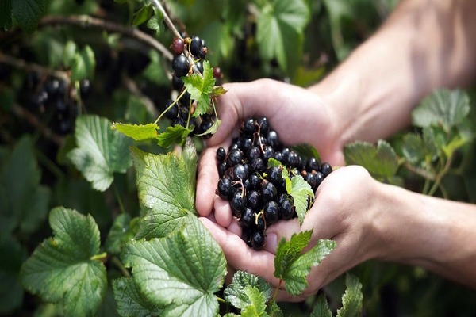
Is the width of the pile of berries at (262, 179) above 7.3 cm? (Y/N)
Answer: Y
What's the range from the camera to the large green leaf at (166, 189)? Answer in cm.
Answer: Approximately 55.3 cm.
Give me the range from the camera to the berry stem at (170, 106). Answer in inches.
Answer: 22.5 in or so.
